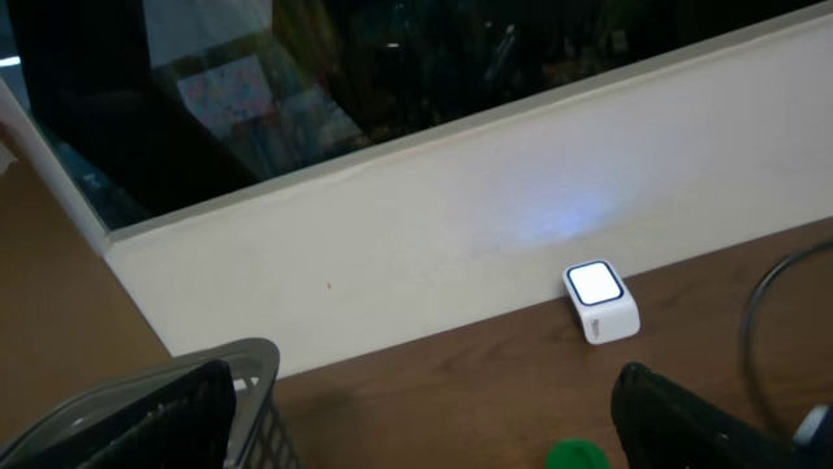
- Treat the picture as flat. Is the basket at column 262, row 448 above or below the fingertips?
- below
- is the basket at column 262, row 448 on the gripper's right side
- no
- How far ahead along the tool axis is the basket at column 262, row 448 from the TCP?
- about 188 millimeters
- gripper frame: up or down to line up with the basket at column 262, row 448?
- down
